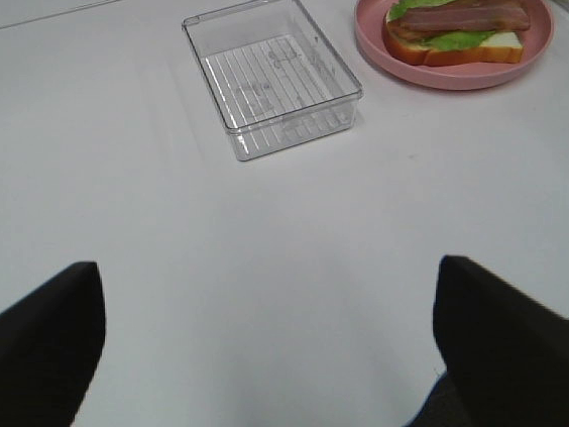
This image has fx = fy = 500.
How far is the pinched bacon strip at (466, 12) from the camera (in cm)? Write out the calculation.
True span ~ 13.7 cm
Endpoints: (396, 19), (522, 7)
Apparent span = sqrt((522 - 396)**2 + (19 - 7)**2) = 127 px
Distance from the camera = focal length * true span / apparent span = 500 * 13.7 / 127 = 53.9 cm
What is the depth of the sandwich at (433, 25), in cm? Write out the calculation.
True span ~ 15.4 cm
Endpoints: (382, 28), (529, 22)
Apparent span = sqrt((529 - 382)**2 + (28 - 22)**2) = 147 px
Distance from the camera = focal length * true span / apparent span = 500 * 15.4 / 147 = 52.4 cm
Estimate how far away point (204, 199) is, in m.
0.447
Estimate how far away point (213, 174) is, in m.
0.466
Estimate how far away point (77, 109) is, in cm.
53.7
